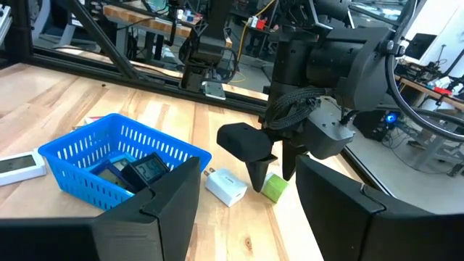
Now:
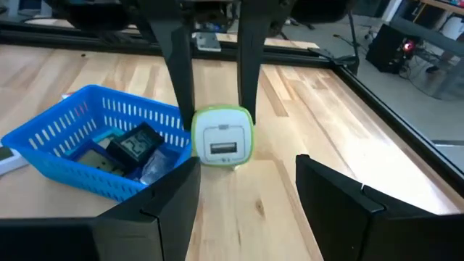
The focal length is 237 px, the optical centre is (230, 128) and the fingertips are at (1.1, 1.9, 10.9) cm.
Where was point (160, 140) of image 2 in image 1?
[166, 170]
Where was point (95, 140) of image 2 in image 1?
[111, 161]
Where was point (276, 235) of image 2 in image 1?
out of view
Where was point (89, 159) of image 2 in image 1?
[105, 177]
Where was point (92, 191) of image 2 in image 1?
[102, 207]
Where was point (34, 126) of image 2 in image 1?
[64, 141]
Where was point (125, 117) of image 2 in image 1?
[138, 145]
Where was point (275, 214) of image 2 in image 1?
[261, 251]
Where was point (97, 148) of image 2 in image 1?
[112, 169]
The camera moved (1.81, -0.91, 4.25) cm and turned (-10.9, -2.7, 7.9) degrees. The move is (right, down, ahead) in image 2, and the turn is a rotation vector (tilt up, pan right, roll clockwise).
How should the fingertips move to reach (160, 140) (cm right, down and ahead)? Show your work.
In image 1: (166, 170)
Lens distortion: small
With the camera's turn undone = (166, 170) rotated by (10.9, 2.7, -7.9) degrees = (182, 132)
Disparity in x = 182 - 160 = 22 px
Pixels from centre = 182 - 230 = -48 px
Depth = (focal length · move right - pixels from centre · move ahead) / disparity = (237 · 1.81 - (-48) · 4.25) / 22 = (428.97 - (-204)) / 22 = 632.97 / 22 = 28.8 cm
Right of the camera = (x - centre x) · depth / focal length = (160 - 230) · 28.8 / 237 = -8.5 cm
Down from the camera = (y - centre y) · depth / focal length = (140 - 128) · 28.8 / 237 = 1.5 cm
From the fingertips = (right, down, depth) - fingertips = (-8.5, 1.5, 28.8) - (1.1, 1.9, 10.9) = (-9.6, -0.4, 17.9) cm
Between the fingers? no
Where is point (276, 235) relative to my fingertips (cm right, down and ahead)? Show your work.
In image 1: out of view, so can't triangulate
Depth ≈ 23.1 cm
Right of the camera = (x - centre x) · depth / focal length = (276 - 230) · 23.1 / 237 = 4.5 cm
Down from the camera = (y - centre y) · depth / focal length = (235 - 128) · 23.1 / 237 = 10.4 cm
From the fingertips = (right, down, depth) - fingertips = (4.5, 10.4, 23.1) - (1.1, 1.9, 10.9) = (3.4, 8.5, 12.2) cm
Between the fingers? no
